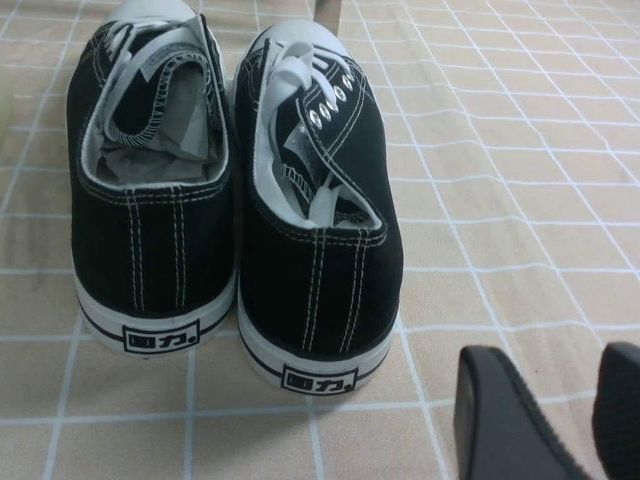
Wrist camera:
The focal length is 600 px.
<question>Which is the more faraway one, the point at (363, 209) or the point at (29, 273)?</question>
<answer>the point at (29, 273)</answer>
<question>What depth would a depth sensor at the camera report for the point at (264, 183) in m?</question>
<answer>0.235 m</answer>
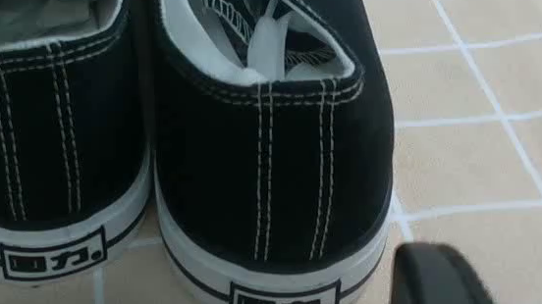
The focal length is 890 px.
<question>Which is the more faraway one, the point at (283, 149) or the point at (490, 232)?</question>
<answer>the point at (490, 232)</answer>
<question>What depth would a depth sensor at the camera report for the point at (48, 273) in m?</question>
<answer>0.265 m</answer>
